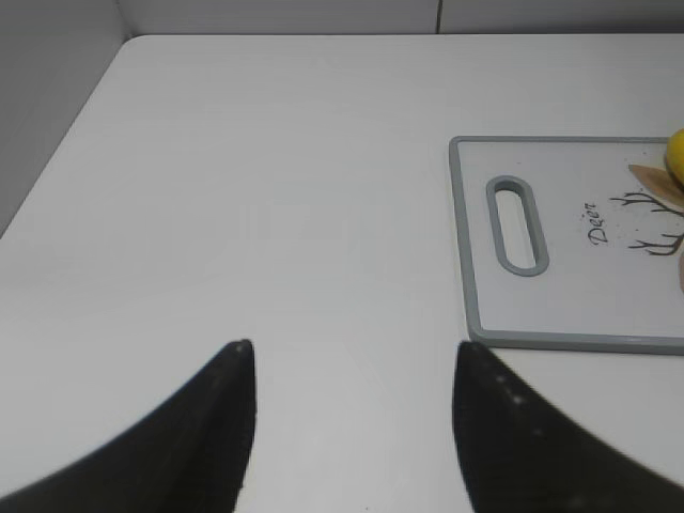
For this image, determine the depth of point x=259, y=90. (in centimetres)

Maybe 59.1 cm.

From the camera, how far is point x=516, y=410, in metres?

Close to 0.086 m.

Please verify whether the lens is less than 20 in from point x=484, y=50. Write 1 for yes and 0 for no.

0

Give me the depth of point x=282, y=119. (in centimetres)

55.4 cm from the camera.

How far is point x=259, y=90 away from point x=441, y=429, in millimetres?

approx 416 mm

